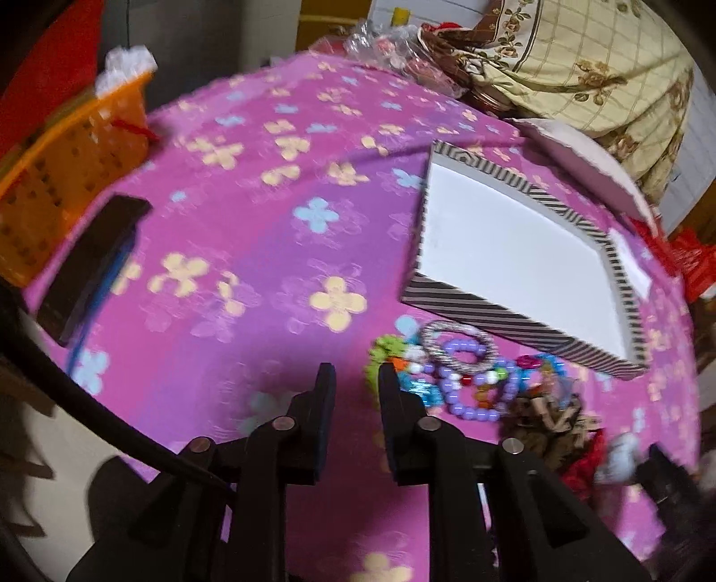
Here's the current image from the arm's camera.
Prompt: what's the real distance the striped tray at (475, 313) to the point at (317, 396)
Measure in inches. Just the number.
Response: 5.7

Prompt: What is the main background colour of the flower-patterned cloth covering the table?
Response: The cloth is mainly pinkish purple.

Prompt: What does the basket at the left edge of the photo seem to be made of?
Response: It seems to be made of plastic.

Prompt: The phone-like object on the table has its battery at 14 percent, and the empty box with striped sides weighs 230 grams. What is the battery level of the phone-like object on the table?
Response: Its battery is at 14 percent.

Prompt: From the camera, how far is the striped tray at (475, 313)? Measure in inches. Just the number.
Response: 7.6

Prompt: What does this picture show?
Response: A black two-jawed gripper is over a table with a floral cloth, on which there are a shallow box with striped sides, a pile of colourful bracelets and hair ties, and a dark phone-like object, with a basket at the left.

